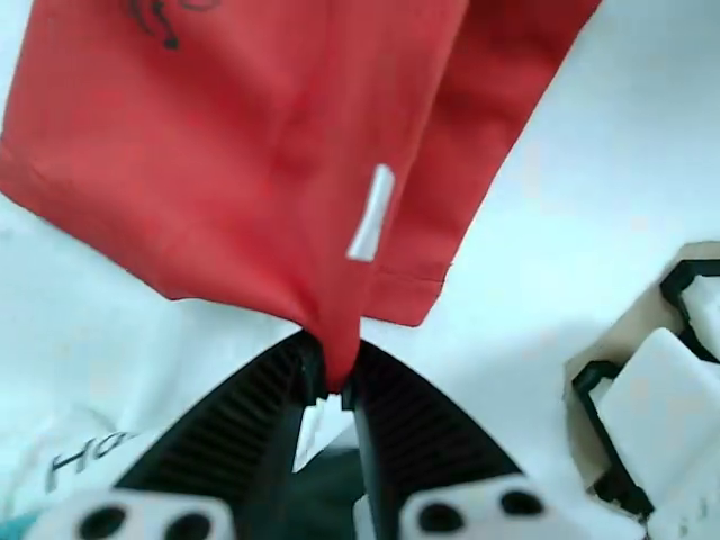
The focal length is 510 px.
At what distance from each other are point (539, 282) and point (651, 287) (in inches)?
1.71

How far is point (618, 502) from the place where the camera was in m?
0.23

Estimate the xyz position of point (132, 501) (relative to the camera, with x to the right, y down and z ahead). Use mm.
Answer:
(-33, 34, 75)

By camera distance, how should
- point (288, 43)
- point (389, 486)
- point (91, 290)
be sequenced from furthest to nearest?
point (91, 290) > point (288, 43) > point (389, 486)

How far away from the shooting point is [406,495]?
8.1cm

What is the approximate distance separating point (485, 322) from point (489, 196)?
5.2 cm

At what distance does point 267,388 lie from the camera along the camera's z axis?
106mm

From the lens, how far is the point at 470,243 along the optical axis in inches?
7.56

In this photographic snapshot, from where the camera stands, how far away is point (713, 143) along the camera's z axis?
0.579ft

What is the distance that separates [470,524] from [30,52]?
0.18 m

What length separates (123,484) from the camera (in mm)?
80

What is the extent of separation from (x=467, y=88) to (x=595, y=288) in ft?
0.31

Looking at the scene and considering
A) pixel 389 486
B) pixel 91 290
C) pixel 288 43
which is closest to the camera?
pixel 389 486

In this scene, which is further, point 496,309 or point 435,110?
point 496,309

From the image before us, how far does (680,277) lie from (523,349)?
0.07 meters

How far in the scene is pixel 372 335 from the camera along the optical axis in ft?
0.68

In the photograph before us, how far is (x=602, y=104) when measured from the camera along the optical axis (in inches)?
6.78

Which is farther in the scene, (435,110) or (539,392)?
(539,392)

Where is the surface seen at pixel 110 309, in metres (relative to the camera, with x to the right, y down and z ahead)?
(-0.099, 0.015, 0.203)

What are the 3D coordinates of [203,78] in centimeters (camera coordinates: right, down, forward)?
(-5.0, -6.1, 16.2)

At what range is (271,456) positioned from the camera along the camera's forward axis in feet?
0.30
